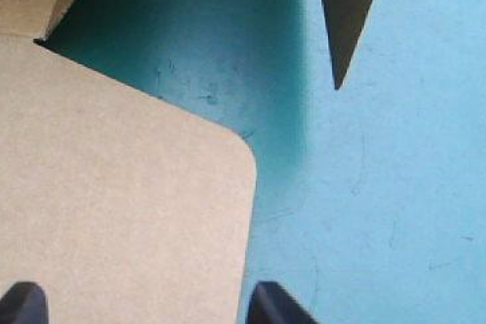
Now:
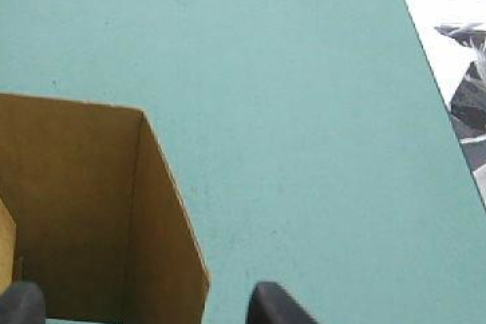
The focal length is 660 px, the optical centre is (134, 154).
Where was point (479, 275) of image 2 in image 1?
out of view
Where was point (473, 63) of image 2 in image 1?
out of view
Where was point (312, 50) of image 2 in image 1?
out of view
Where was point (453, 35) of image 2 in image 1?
out of view
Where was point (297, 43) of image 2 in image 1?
out of view
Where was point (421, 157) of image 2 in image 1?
out of view
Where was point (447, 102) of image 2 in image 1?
out of view
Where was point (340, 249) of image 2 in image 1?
out of view
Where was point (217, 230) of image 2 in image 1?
out of view
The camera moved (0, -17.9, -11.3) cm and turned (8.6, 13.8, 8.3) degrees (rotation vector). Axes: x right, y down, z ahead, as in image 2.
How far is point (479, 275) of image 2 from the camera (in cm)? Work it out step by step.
Same point in image 1: out of view, so can't triangulate
Depth ≈ 51.0 cm
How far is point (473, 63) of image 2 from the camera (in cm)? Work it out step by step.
Same point in image 1: out of view, so can't triangulate
Depth ≈ 82.7 cm
